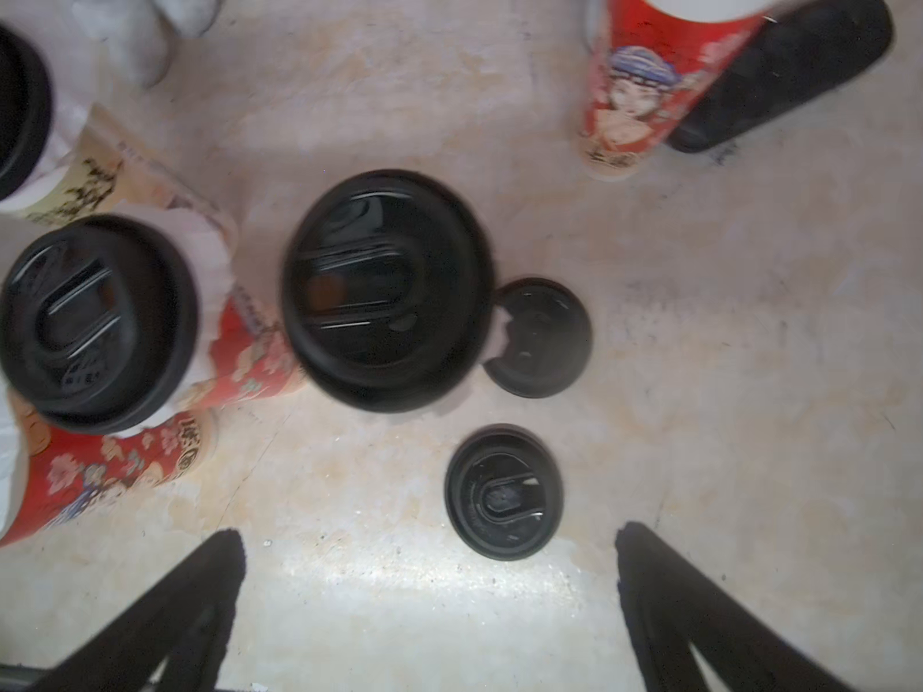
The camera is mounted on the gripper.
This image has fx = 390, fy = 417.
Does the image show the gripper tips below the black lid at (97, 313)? yes
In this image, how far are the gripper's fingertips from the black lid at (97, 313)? 16.4 centimeters
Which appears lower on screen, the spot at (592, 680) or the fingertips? the spot at (592, 680)
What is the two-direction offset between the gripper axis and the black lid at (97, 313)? left 13.9 centimeters / up 2.5 centimeters
